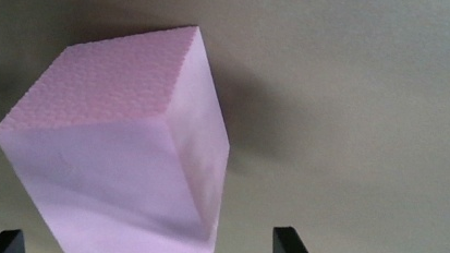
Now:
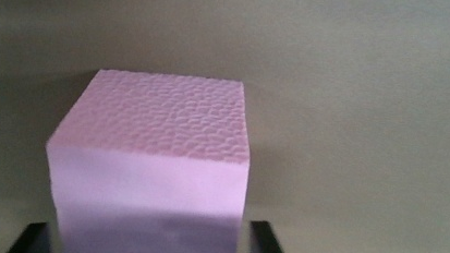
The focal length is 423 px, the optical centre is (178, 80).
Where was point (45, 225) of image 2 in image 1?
on the gripper
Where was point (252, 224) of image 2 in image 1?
on the gripper
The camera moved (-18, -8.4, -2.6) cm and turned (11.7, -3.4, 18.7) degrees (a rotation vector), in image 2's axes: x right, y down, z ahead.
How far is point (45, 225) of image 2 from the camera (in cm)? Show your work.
In image 1: it moves with the camera, so can't triangulate
Estimated depth ≈ 15.2 cm
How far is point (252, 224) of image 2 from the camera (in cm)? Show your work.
In image 1: it moves with the camera, so can't triangulate
Estimated depth ≈ 15.0 cm
